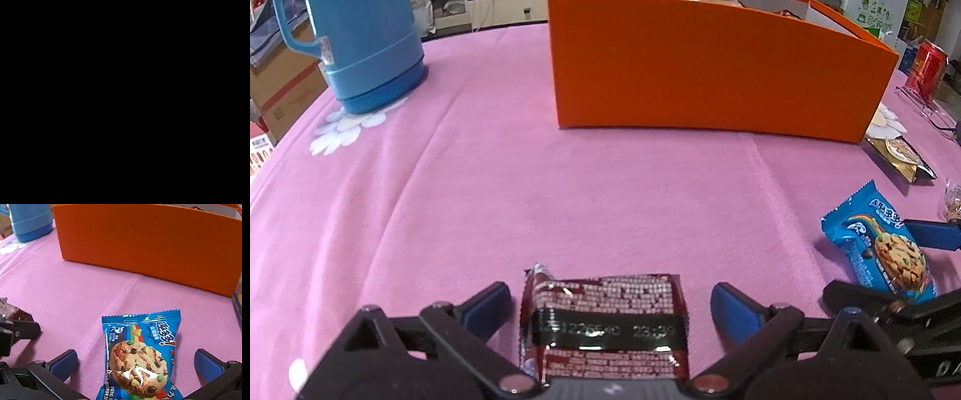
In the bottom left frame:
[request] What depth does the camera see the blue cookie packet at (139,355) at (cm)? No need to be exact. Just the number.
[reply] 13
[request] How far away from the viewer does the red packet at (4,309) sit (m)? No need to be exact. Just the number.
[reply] 0.18
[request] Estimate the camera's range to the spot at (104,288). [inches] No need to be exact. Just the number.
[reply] 9
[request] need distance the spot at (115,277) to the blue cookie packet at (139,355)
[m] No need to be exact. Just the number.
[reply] 0.15
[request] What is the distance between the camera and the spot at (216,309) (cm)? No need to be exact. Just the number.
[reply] 19
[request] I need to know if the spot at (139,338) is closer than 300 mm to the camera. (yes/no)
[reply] yes
